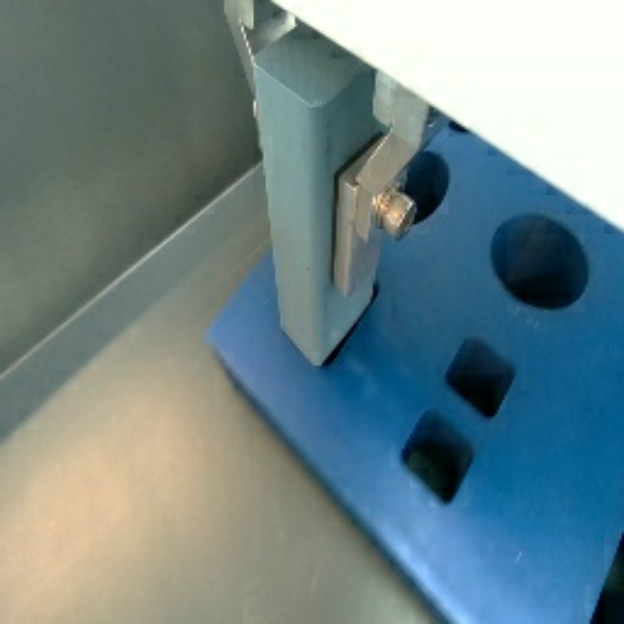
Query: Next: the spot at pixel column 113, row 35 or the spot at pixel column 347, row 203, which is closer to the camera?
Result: the spot at pixel column 347, row 203
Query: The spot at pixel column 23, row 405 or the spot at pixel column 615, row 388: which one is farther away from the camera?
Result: the spot at pixel column 23, row 405
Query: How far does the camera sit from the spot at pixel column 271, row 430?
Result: about 21.7 centimetres
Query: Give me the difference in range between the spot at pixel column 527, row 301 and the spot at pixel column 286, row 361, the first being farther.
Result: about 4.0 centimetres
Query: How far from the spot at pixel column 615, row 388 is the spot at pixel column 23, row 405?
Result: about 32.3 centimetres
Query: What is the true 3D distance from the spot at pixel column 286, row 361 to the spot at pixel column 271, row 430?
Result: about 5.0 centimetres
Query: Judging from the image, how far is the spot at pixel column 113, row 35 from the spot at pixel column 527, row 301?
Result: about 27.0 centimetres
